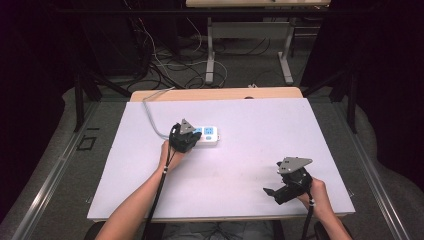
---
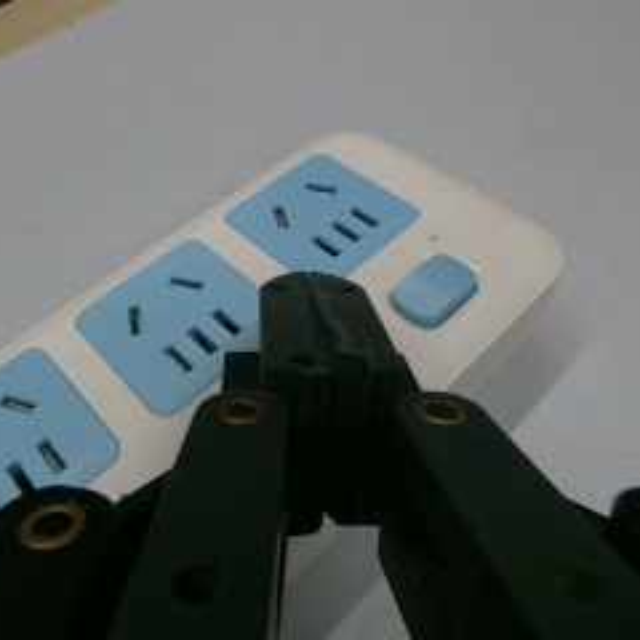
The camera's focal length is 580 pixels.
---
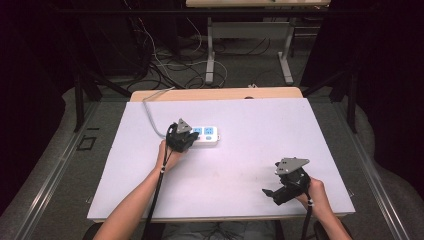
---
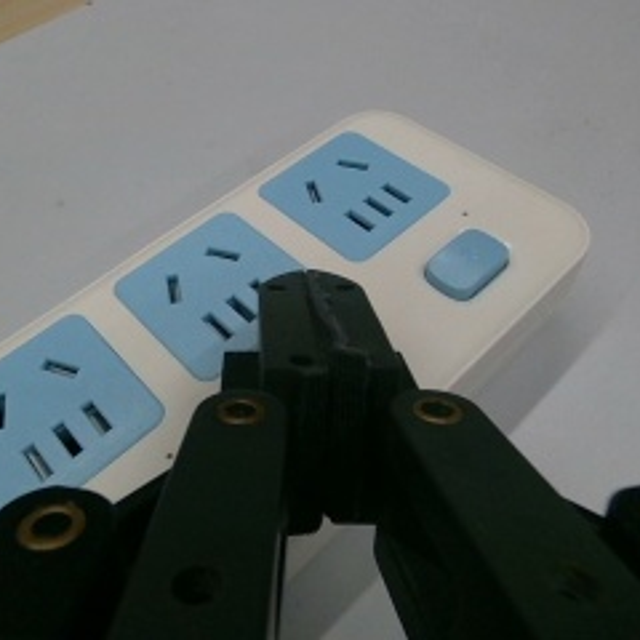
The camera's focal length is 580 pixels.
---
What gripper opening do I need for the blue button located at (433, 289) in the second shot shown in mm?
12 mm.
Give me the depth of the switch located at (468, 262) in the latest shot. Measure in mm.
122 mm.
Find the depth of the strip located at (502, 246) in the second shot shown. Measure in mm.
126 mm.
